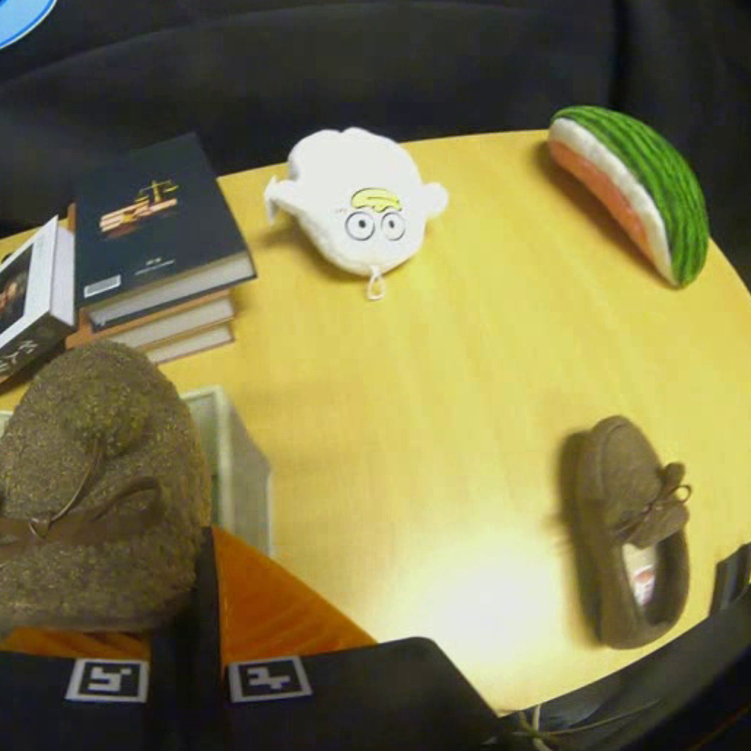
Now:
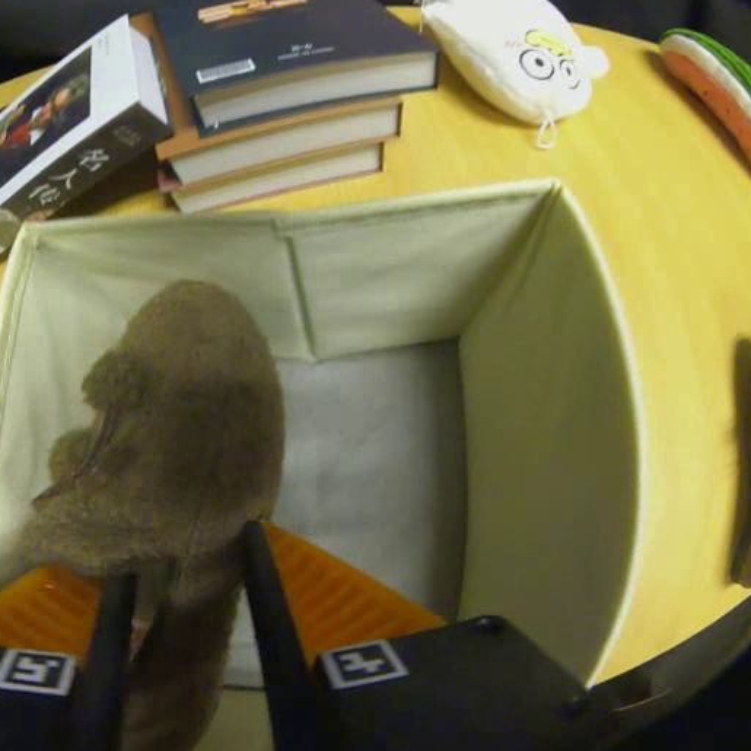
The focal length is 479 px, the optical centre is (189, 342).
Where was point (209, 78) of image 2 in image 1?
[90, 293]
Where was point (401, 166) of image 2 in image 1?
[252, 334]
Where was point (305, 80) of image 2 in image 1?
[157, 288]
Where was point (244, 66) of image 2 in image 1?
[113, 282]
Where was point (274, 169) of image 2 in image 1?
[151, 349]
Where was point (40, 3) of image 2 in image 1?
[8, 177]
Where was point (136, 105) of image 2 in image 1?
[47, 314]
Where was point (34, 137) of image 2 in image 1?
out of view
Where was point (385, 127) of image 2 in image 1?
[226, 311]
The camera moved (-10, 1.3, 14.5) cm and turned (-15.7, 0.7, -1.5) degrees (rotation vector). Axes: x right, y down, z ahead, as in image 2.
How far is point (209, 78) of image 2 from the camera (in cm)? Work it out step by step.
Same point in image 1: (90, 293)
Lens distortion: too large to triangulate
Depth by eye ≈ 23.8 cm
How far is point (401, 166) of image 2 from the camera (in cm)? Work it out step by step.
Same point in image 1: (252, 334)
Lens distortion: too large to triangulate
Depth by eye ≈ 32.0 cm
